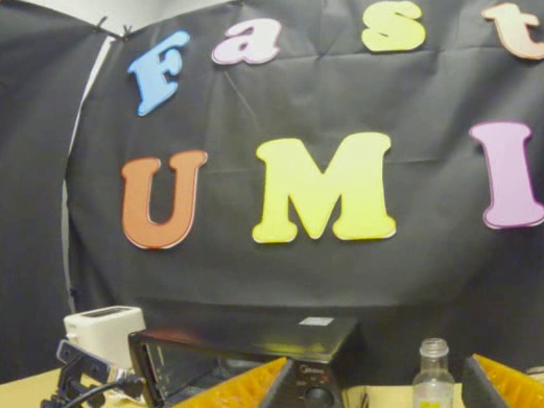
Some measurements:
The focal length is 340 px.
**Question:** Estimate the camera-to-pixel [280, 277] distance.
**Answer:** 0.779m

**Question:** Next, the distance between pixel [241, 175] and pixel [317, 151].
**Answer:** 0.207m

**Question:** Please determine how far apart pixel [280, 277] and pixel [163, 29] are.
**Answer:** 1.074m

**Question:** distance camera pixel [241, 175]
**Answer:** 0.863m

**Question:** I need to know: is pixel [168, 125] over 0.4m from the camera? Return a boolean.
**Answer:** True

